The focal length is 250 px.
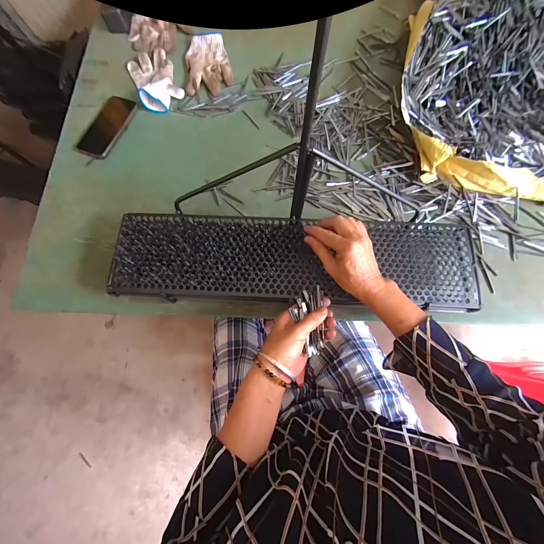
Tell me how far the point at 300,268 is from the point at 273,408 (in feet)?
0.680

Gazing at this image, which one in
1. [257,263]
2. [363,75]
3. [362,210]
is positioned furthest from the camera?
[363,75]

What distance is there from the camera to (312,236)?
1.231 feet

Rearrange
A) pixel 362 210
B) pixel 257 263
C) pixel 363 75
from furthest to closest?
pixel 363 75 → pixel 362 210 → pixel 257 263

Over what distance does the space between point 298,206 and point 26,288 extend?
1.764 ft

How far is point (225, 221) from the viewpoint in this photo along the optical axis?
43.5 cm

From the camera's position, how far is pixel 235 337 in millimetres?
525

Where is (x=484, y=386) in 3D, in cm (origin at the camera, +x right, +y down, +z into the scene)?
(23.7, 12.7, 27.9)

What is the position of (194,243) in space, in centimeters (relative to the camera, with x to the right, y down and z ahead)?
(-13.1, -4.7, 42.1)

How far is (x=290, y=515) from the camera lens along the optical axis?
217 mm

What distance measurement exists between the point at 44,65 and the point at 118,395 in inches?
54.83

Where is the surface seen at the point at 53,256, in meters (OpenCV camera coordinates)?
(-0.433, -0.031, 0.495)

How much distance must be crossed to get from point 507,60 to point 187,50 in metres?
0.744

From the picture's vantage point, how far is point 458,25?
535 mm

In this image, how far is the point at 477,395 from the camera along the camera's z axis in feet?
0.908

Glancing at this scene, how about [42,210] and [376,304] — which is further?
[42,210]

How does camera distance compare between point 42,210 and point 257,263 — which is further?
point 42,210

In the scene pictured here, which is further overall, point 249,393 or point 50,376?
point 50,376

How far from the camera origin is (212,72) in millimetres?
611

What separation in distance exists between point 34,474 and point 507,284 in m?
1.607

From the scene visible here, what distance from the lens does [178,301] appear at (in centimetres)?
46.8

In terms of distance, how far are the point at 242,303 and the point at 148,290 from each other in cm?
16.0

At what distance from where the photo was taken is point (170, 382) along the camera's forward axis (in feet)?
3.409
